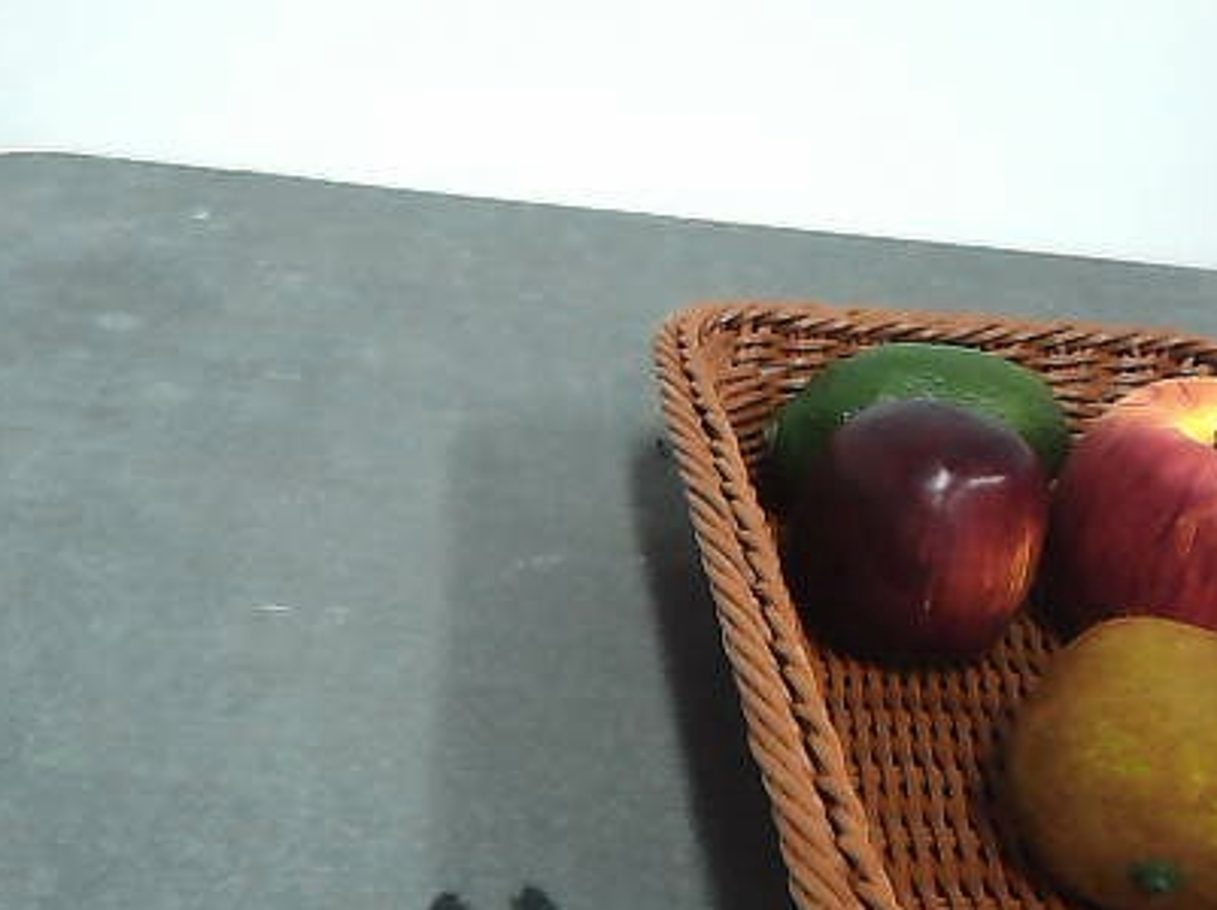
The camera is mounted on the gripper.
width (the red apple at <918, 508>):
6 cm
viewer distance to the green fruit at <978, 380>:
39 cm
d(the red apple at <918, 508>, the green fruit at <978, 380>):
7 cm
